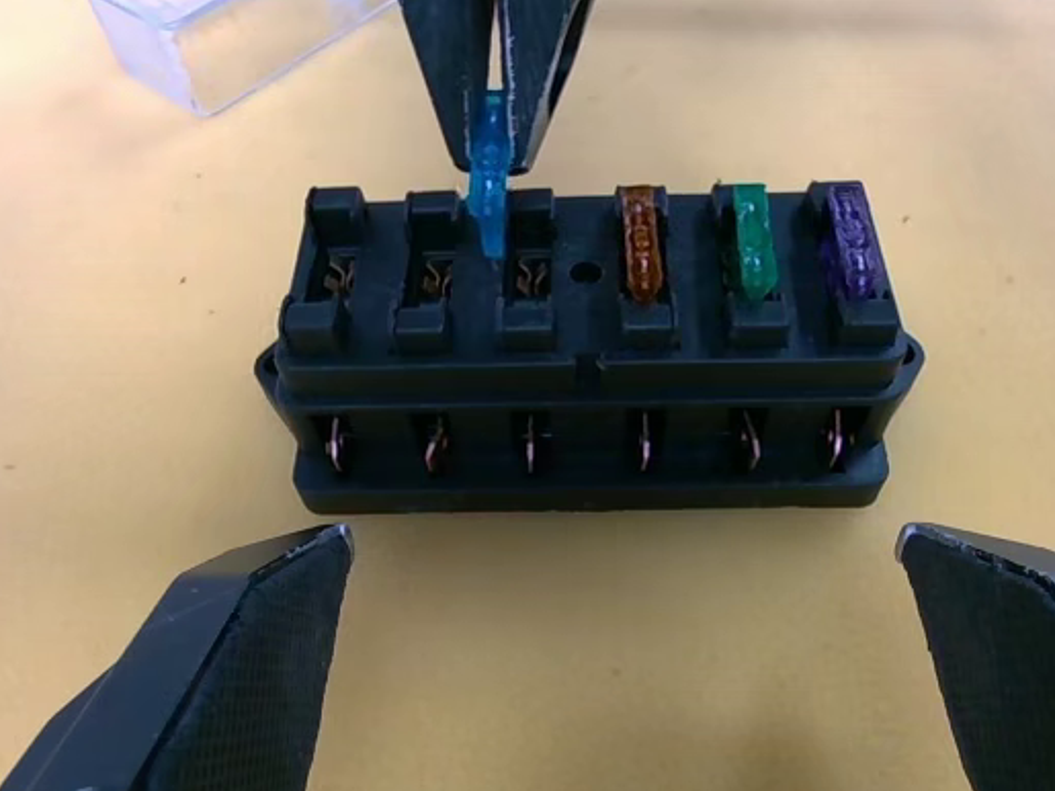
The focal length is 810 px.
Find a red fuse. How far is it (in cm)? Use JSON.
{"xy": [644, 269], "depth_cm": 11.3}
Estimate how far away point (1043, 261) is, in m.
0.156
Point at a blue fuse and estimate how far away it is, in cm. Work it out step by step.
Position in the image: (490, 150)
Opposite edges: (484, 254), (495, 91)
Apparent span = sqrt((495 - 484)**2 + (254 - 91)**2) = 163 px
Actual span ~ 2.1 cm
Distance = focal length * actual span / apparent span = 810 * 2.1 / 163 = 10.4 cm
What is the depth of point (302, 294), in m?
0.119
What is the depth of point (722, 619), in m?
0.121
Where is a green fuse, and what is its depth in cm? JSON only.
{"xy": [752, 242], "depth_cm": 11.5}
